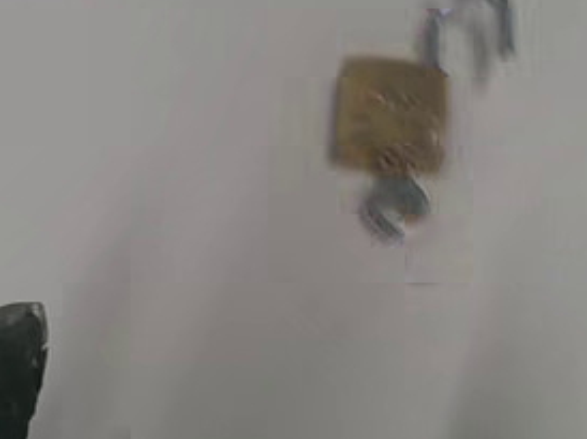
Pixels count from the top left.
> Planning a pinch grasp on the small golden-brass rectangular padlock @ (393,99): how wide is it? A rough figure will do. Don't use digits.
one inch
